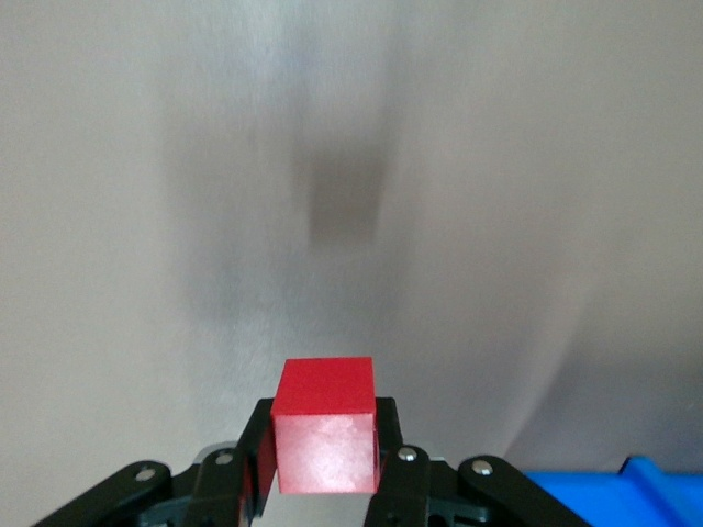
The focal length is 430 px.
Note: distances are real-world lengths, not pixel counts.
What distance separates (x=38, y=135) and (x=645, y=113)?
0.31 metres

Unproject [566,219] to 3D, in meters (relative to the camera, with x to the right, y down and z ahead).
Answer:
(0.125, -0.027, 0.249)

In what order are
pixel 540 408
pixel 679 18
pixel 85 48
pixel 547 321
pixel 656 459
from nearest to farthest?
1. pixel 85 48
2. pixel 679 18
3. pixel 547 321
4. pixel 540 408
5. pixel 656 459

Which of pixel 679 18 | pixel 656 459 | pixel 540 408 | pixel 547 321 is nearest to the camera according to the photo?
pixel 679 18

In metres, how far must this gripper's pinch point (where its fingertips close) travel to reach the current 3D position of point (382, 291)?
0.10

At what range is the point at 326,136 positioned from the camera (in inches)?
8.37

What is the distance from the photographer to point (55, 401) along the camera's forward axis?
25.3 centimetres

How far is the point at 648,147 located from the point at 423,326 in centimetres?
16.4

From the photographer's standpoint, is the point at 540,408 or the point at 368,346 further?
the point at 540,408

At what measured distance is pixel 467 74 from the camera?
20.9 centimetres

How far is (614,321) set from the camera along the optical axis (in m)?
0.28

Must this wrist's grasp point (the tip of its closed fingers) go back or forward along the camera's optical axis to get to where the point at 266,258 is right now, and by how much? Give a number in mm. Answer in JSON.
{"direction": "forward", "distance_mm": 70}

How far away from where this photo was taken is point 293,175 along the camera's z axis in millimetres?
218

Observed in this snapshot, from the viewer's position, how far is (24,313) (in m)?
0.23

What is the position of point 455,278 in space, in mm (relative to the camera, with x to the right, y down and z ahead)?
(61, 8, 255)

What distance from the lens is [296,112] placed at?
0.675 feet

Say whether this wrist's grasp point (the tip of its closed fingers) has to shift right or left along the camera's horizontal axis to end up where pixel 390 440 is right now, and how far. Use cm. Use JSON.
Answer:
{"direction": "right", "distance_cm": 2.2}

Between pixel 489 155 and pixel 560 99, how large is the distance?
45mm

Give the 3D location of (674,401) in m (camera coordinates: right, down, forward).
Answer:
(0.248, 0.105, 0.326)

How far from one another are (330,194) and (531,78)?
11.8 cm

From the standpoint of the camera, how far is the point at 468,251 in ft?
0.82

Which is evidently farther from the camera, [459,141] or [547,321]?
[547,321]

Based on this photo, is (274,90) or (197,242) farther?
(197,242)

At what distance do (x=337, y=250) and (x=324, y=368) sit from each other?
0.09 meters

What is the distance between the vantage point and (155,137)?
20.2 cm

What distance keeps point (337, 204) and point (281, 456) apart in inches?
5.10

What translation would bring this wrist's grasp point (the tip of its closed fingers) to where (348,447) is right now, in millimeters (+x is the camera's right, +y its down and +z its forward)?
(9, 0, -24)
